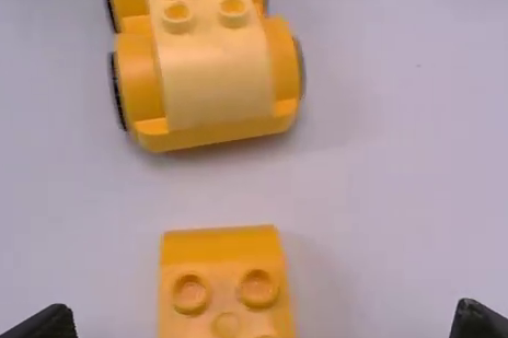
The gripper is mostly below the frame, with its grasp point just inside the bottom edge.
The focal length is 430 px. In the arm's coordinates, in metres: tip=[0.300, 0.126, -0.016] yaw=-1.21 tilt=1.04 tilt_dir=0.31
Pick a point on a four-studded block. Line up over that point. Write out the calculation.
Four-studded block: at (228, 329)
Where the gripper would land: (261, 329)
Error right in the picture ≈ -0.008 m
Error up in the picture ≈ 0.000 m
Picture right, in the arm's axes = (cos(yaw), sin(yaw)) = (cos(-1.21), sin(-1.21)) = (0.353, -0.936)
Picture up, in the arm's axes = (-sin(yaw), cos(yaw)) = (0.936, 0.353)
Move = error right × picture right + error up × picture up = -0.008 × (0.353, -0.936) + 0.000 × (0.936, 0.353) = (-0.003, 0.007) m
New position = tip + move = (0.300, 0.126) + (-0.003, 0.007) = (0.297, 0.133) m
Length of the move = √((-0.003)² + 0.007²) = 0.008 m
Already lined up (within 0.02 m)? 0.008 < 0.02, so yes
